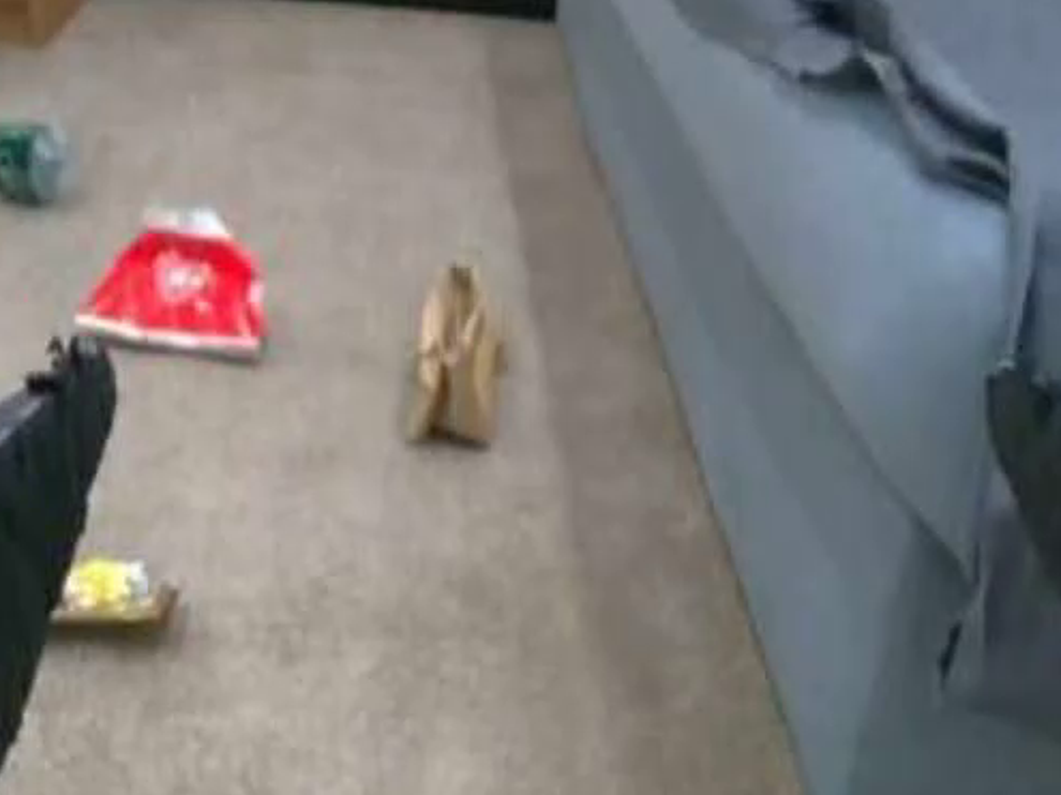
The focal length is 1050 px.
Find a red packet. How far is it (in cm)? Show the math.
Location: (181, 288)
Endpoints: (110, 269), (263, 289)
Size in the image = √((263 - 110)² + (289 - 269)²) = 154 px
Real size ≈ 14.5 cm
Depth = focal length · real size / size in the image = 1050 · 14.5 / 154 = 98.9 cm
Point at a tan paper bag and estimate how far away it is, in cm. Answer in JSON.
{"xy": [459, 352], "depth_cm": 88.3}
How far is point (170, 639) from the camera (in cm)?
68.7
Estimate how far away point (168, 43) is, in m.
1.621
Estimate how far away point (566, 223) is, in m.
1.238
